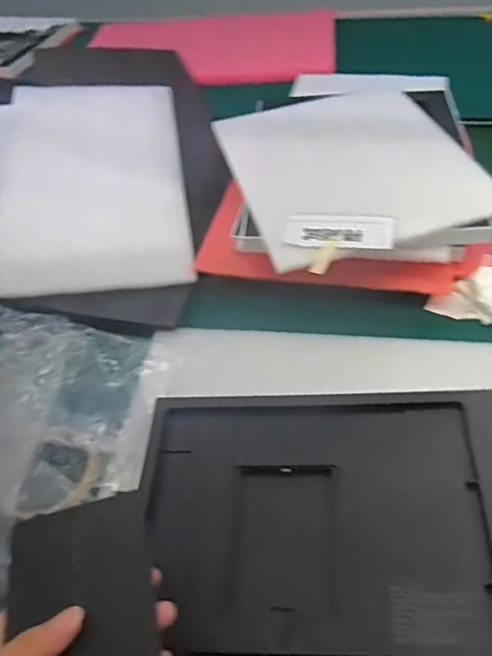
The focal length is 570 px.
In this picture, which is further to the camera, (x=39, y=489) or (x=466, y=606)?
(x=39, y=489)

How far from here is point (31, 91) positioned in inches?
32.46

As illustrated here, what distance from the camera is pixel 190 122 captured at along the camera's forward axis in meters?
0.831

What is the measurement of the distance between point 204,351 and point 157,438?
114 millimetres

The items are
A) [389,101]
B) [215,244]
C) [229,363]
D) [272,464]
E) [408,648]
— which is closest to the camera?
[408,648]

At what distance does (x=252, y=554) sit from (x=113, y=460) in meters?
0.158

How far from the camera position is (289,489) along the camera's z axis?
44.7 cm

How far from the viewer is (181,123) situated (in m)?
0.829

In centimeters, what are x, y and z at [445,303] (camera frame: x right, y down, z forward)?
(20.8, -2.5, 58.2)

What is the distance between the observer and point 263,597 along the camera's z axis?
391 mm

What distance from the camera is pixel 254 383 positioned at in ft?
1.783

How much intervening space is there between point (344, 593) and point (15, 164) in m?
0.633

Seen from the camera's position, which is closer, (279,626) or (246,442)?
(279,626)

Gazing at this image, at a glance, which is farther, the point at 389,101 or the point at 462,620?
the point at 389,101

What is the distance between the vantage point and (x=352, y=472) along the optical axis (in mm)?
445

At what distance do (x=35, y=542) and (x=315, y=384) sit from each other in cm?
27.1

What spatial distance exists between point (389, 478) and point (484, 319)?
22.2 centimetres

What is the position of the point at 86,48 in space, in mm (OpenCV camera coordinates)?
(-292, -513, 1084)

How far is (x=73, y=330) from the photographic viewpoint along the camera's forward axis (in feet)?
1.936

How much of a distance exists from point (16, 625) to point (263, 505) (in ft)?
0.627

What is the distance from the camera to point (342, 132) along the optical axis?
2.357ft

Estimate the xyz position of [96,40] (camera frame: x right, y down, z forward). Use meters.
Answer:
(-0.287, -0.552, 1.135)

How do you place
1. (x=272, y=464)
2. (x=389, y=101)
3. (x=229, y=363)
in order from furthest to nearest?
(x=389, y=101) → (x=229, y=363) → (x=272, y=464)
